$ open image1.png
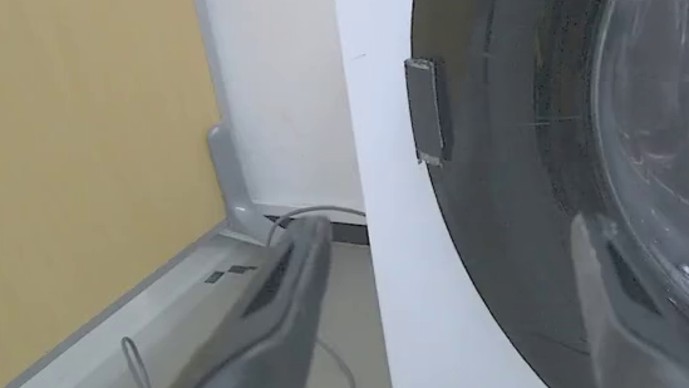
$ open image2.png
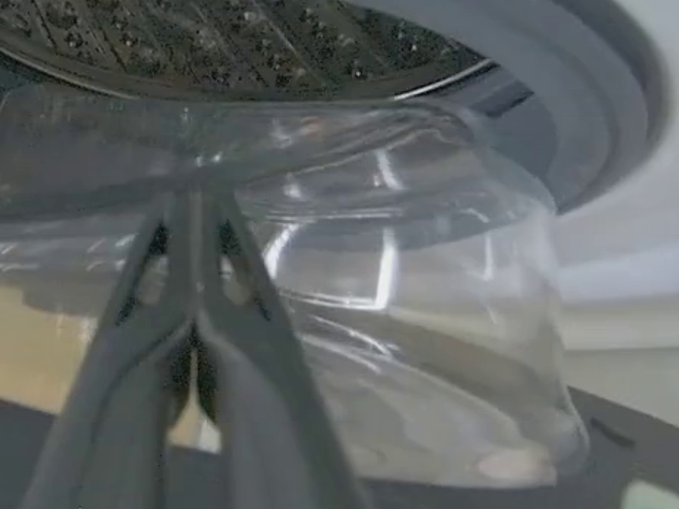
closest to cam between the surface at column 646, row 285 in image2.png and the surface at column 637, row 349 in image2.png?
The surface at column 646, row 285 in image2.png is the nearer one.

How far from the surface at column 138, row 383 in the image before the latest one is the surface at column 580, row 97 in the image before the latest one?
Approximately 79.5 cm.

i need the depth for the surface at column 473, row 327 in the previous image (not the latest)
Around 43.5 cm.

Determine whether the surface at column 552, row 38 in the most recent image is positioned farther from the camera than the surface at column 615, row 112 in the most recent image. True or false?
false

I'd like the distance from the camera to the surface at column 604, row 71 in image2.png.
About 20.9 cm from the camera.

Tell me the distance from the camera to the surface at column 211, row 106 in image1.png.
Maybe 110.0 cm.

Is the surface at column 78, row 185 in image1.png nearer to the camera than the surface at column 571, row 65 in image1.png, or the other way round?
Looks like the surface at column 571, row 65 in image1.png.

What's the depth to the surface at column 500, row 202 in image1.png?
Roughly 34.9 cm from the viewpoint.

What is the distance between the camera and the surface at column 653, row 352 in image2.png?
About 59.1 cm from the camera.

